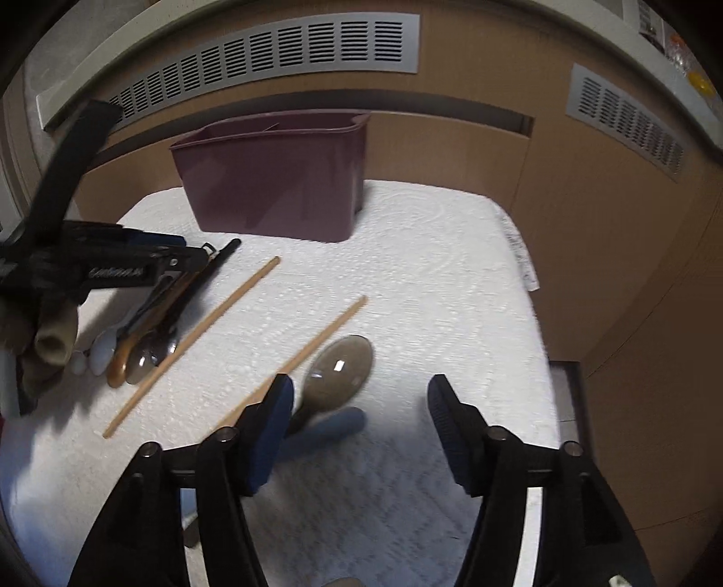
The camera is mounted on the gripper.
How far does the camera sit from the translucent brown spoon at (339, 370)?
A) 161 mm B) 252 mm
A) 161 mm
Could you figure out which of pixel (218, 360) and pixel (351, 239) is farther away?
A) pixel (351, 239) B) pixel (218, 360)
A) pixel (351, 239)
Which of pixel (521, 146) and pixel (169, 255) is at the greater distance from the camera?
A) pixel (521, 146) B) pixel (169, 255)
A) pixel (521, 146)
What's the range from the camera to pixel (447, 352)?
A) 55 mm B) 170 mm C) 117 mm D) 81 mm
B) 170 mm
How far off is pixel (320, 291) from whoever took this picture?
A) 776 mm B) 319 mm C) 497 mm D) 204 mm
D) 204 mm
